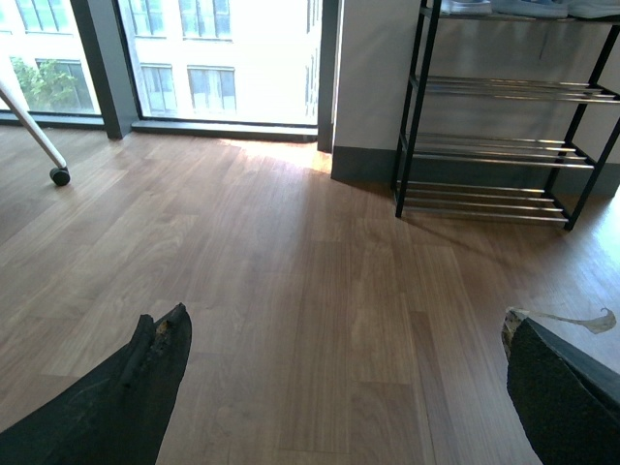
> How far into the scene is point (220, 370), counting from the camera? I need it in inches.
26.5 in
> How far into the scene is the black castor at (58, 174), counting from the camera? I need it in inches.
48.4 in
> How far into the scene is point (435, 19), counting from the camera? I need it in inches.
33.4 in
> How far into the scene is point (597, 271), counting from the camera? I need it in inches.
36.1 in
